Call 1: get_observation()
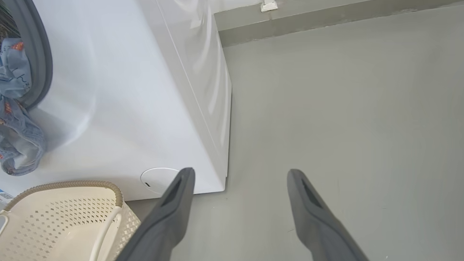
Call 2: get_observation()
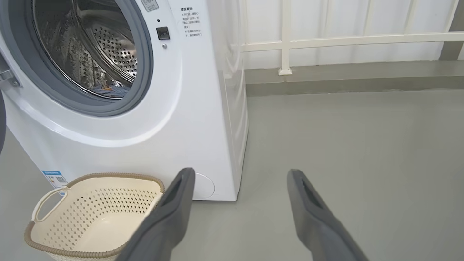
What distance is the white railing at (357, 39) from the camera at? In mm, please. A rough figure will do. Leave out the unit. 1066
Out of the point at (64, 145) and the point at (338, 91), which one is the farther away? point at (338, 91)
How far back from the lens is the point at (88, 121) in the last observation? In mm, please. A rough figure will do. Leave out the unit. 542
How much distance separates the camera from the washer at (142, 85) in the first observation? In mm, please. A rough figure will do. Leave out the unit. 295
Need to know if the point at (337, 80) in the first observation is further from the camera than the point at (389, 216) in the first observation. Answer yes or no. yes
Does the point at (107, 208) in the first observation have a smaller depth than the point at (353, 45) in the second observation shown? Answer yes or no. yes
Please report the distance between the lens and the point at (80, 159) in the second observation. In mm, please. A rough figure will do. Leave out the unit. 589
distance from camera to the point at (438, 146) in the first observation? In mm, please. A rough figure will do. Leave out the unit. 446
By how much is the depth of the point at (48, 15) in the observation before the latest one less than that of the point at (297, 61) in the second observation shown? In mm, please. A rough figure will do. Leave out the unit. 984
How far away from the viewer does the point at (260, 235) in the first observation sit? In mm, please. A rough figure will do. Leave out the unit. 406
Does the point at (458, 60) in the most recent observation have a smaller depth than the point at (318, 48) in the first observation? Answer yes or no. no
